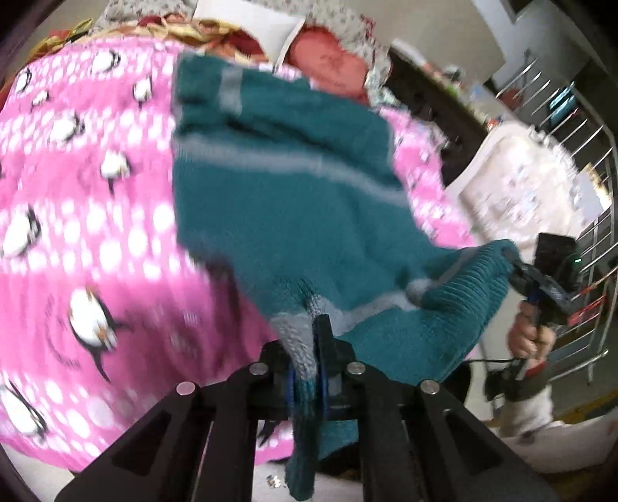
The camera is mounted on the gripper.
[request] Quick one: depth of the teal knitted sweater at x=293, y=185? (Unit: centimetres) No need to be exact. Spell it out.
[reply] twenty-six centimetres
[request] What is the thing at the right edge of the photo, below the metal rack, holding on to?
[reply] It is a person's hand holding a black handheld device with a gripper-like tip.
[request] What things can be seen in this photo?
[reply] A teal and grey knitted garment, a pink bedspread with penguins, pillows or cushions, a metal rack, a hand and black gripper parts are in view.
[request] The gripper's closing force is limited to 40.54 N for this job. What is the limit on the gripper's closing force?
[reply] The closing force is limited to 40.54 N.
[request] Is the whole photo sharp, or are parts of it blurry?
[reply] Parts of it are blurry, and the background at the upper right looks soft.
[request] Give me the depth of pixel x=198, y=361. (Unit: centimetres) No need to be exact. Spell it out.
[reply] fourteen centimetres
